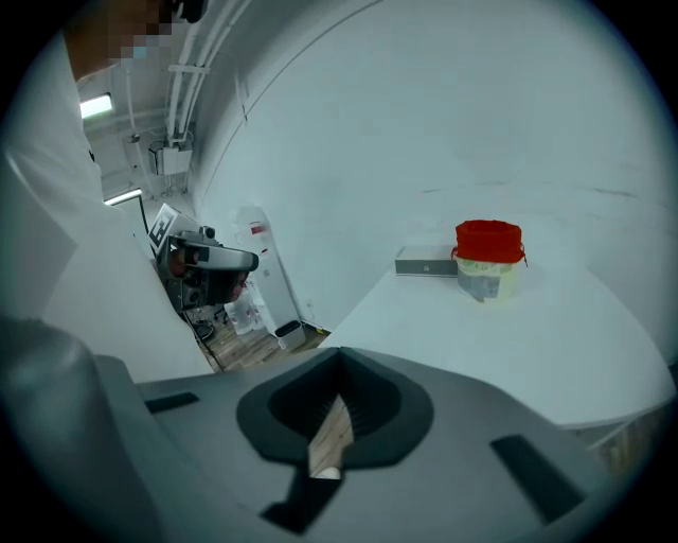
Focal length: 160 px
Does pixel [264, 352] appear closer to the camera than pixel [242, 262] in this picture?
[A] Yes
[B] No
B
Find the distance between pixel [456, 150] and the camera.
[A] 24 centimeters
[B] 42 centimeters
B
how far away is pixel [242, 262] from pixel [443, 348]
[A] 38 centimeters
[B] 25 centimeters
A
